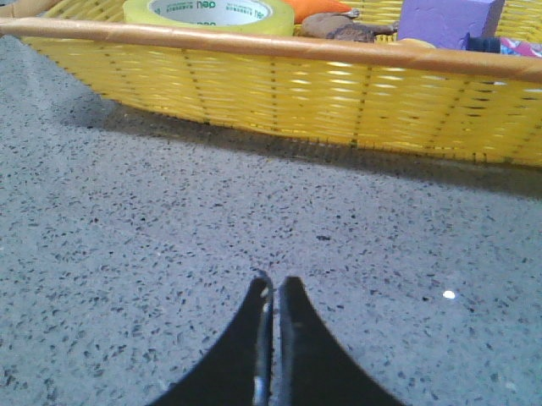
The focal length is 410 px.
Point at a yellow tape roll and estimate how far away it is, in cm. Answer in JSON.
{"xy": [234, 16], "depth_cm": 31.7}
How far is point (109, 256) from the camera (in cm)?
17.9
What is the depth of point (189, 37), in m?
0.195
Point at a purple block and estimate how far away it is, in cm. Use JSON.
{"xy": [441, 23], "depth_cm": 30.8}
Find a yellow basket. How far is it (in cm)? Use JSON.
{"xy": [458, 105], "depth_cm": 19.7}
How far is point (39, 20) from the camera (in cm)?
21.1
